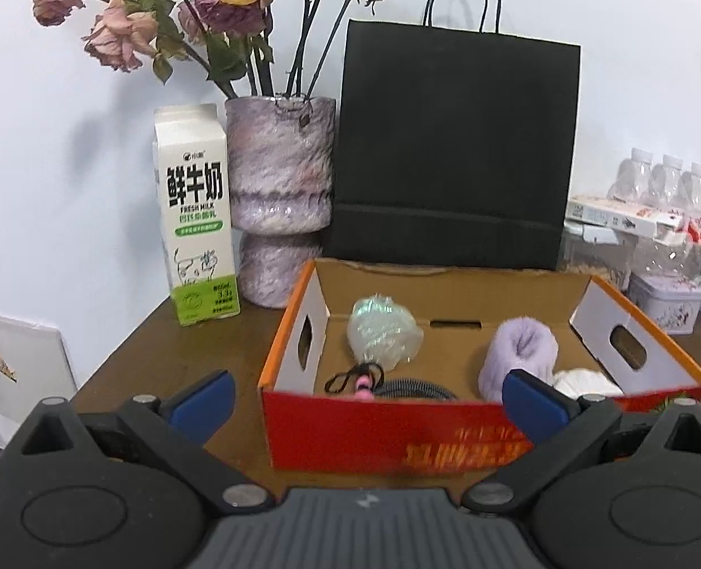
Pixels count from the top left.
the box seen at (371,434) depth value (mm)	243
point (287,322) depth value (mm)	310
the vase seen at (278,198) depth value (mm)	427
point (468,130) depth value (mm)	399
